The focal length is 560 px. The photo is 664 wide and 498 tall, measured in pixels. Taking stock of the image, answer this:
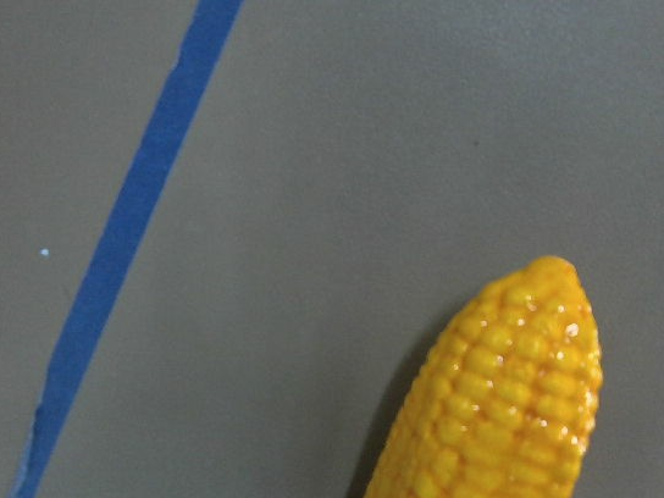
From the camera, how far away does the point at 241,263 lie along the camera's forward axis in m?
0.15

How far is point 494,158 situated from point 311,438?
0.09m

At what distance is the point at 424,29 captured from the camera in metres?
0.14

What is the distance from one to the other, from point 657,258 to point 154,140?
0.14 meters

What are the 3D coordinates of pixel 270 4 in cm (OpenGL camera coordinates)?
(-1.5, 6.2, -14.2)

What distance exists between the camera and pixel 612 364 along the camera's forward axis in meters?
0.15

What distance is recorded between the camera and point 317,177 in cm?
14.7

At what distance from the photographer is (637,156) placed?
14.4cm

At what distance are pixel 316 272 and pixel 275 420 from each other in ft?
0.14

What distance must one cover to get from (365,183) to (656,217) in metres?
0.08

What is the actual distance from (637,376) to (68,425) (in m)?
0.16

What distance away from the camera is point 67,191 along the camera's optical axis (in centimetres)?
15.0

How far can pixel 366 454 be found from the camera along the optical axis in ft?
0.51

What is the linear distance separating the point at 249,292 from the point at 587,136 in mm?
97

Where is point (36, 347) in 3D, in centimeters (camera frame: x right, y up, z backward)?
(-8.1, -2.7, -15.5)

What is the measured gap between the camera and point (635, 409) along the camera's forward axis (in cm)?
15.2

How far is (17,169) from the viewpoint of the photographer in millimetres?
149

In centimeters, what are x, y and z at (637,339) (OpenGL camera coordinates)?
(8.2, -2.4, -14.9)
